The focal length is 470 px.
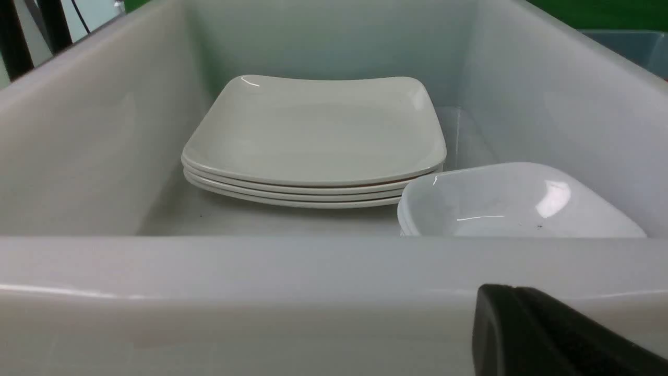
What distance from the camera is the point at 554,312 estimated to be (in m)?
0.099

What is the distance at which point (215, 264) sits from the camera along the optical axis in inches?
5.99

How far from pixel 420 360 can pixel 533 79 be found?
349 mm

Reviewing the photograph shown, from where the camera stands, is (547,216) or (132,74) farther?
(132,74)

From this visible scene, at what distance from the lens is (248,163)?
0.415m

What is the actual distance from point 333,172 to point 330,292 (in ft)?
0.868

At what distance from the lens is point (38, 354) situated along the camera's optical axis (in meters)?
0.155

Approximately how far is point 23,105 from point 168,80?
21.2cm

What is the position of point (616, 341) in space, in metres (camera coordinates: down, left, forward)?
(0.028, -0.054, 0.091)

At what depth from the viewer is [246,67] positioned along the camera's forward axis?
59.8cm

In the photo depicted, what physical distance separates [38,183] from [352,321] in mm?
230

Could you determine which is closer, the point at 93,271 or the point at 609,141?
the point at 93,271

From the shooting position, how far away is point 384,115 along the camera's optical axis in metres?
0.505

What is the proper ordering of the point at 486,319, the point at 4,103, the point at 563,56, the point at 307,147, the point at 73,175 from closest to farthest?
the point at 486,319
the point at 4,103
the point at 73,175
the point at 563,56
the point at 307,147

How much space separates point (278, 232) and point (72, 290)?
249 mm

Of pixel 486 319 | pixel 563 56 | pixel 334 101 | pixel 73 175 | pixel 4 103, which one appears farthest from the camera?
pixel 334 101

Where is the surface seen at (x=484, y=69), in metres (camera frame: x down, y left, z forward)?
(-0.143, -0.170, 0.541)

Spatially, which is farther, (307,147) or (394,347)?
(307,147)

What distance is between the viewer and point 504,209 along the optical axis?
31.7 centimetres

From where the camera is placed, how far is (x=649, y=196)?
0.270 meters

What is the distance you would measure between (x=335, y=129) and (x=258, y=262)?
0.340m

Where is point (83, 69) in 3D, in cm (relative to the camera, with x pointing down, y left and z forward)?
(-8.8, 17.8, 33.4)

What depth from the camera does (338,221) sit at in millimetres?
402
